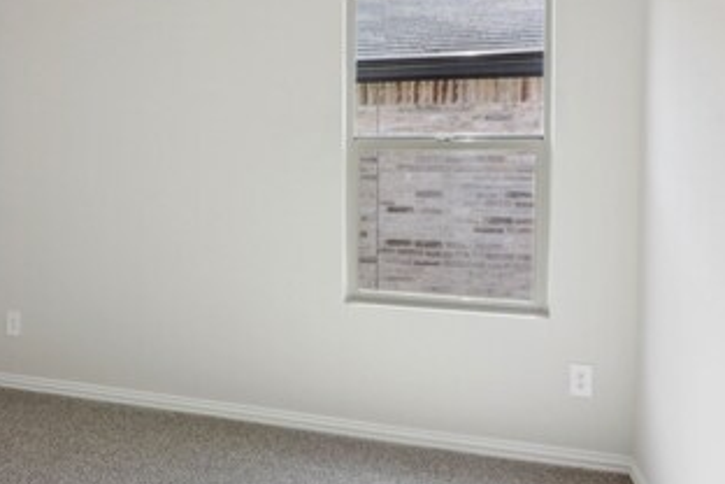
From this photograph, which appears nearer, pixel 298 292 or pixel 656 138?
pixel 656 138

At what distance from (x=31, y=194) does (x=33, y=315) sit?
65cm

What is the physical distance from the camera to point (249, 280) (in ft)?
10.9

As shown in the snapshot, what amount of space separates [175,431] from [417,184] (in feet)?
5.21

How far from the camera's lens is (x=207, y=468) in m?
2.88

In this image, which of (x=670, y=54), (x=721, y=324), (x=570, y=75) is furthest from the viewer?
(x=570, y=75)

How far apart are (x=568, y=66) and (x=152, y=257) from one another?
6.86 ft

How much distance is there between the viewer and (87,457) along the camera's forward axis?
9.51 ft

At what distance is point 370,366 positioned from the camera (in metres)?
3.27

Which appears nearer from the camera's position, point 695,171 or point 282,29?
point 695,171

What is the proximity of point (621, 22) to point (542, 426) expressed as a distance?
1671mm

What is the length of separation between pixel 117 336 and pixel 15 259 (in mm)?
735

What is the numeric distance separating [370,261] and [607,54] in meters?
1.31

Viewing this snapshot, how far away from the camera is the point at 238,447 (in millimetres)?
3092

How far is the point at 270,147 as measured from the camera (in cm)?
325

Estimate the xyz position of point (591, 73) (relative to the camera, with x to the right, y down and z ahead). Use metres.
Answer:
(0.89, -0.69, 2.96)

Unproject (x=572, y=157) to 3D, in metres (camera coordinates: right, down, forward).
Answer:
(0.83, -0.36, 3.02)

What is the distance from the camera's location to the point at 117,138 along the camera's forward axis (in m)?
3.40

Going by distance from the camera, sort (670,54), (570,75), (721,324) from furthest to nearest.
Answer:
(570,75), (670,54), (721,324)

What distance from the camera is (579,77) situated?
9.74 feet

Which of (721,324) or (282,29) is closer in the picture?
(721,324)

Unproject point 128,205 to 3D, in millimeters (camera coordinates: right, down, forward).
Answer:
(-1193, -183, 3427)

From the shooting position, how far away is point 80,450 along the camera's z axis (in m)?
2.96
